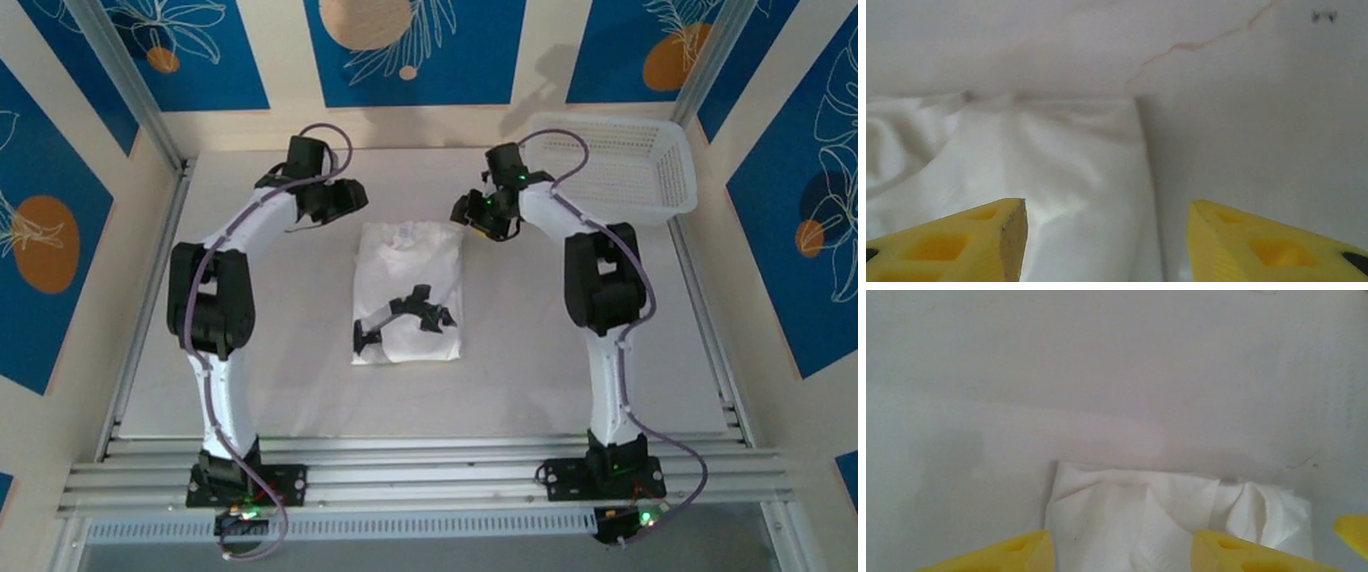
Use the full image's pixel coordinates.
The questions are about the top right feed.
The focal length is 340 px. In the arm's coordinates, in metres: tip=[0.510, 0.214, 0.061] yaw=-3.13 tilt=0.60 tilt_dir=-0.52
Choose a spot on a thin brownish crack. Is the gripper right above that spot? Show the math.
Thin brownish crack: pixel (1215, 40)
Going straight down, the gripper lands at: (1156, 171)
Gap right in the picture ~ 0.017 m
Gap up in the picture ~ 0.048 m
Picture right, in the arm's axes = (cos(yaw), sin(yaw)) = (cos(-3.13), sin(-3.13)) = (-1.000, -0.012)
Picture up, in the arm's axes = (-sin(yaw), cos(yaw)) = (0.012, -1.000)
Move = gap right * picture right + gap up * picture up = 0.017 * (-1.000, -0.012) + 0.048 * (0.012, -1.000) = (-0.016, -0.048) m
Goal = tip + move = (0.510, 0.214) + (-0.016, -0.048) = (0.494, 0.166) m
Length of the move = sqrt((-0.016)**2 + (-0.048)**2) = 0.051 m
Lined up (within 0.02 m)? 0.051 >= 0.02, so no
